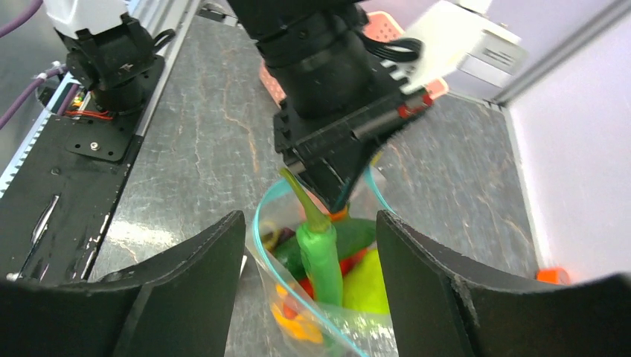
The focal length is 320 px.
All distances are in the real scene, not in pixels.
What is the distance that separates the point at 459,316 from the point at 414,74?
0.522ft

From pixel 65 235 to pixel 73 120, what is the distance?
0.527ft

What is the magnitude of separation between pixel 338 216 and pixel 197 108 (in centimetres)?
33.2

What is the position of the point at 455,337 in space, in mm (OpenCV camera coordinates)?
(30, 33, 68)

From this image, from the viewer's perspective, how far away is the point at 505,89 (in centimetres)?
76.8

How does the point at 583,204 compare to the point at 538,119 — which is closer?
the point at 583,204

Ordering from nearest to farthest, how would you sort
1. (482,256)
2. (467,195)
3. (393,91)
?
(393,91), (482,256), (467,195)

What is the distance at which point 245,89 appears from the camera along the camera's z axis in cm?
55.1

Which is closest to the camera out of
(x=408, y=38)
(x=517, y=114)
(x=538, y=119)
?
(x=408, y=38)

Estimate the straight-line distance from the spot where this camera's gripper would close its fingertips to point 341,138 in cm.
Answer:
7.1

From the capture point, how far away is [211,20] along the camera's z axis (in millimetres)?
593

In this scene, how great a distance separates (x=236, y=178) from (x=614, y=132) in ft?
2.095

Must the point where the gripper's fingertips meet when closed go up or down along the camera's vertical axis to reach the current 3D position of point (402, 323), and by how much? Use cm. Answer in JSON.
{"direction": "down", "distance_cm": 3.2}

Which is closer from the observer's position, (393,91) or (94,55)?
(393,91)

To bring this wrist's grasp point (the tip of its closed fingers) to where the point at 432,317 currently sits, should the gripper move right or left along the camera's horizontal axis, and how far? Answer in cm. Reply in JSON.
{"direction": "right", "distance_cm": 3.2}

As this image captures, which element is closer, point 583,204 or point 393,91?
point 393,91

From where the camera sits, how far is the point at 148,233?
411mm

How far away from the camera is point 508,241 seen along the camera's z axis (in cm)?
58.9

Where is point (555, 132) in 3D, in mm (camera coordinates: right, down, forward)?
(493, -96, 650)

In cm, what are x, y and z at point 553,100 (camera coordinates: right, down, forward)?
(50.4, -16.8, 67.1)

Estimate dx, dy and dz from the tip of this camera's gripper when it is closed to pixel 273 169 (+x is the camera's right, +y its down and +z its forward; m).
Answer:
(-0.062, -0.033, 0.354)

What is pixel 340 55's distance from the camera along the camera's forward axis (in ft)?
0.579

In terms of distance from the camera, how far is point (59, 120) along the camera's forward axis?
1.412 ft

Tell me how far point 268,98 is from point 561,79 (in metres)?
0.608

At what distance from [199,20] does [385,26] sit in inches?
13.91

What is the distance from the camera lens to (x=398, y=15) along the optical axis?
2.084 ft

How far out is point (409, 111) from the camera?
18.9 cm
